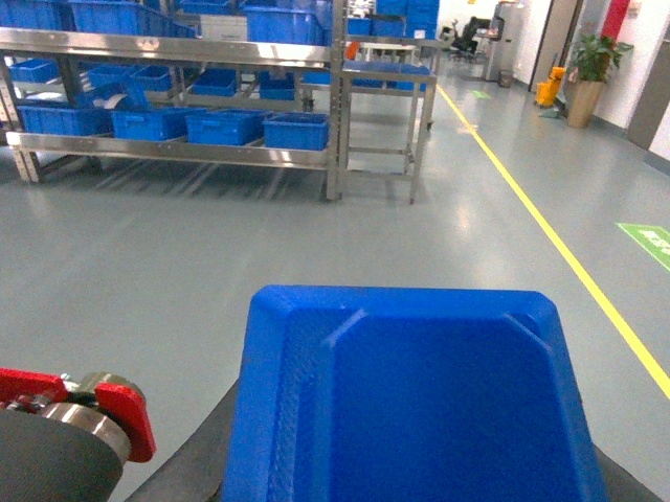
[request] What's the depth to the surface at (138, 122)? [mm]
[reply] Looks like 2490 mm.
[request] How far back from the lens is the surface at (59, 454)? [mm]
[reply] Around 315 mm.
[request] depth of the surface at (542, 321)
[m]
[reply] 0.065 m, roughly.
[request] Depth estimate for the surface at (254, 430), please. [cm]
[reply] It's 6.2 cm away.
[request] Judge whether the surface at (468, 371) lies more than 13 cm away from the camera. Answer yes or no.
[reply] no
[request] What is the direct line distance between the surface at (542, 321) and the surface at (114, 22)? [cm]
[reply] The distance is about 270.6 cm.
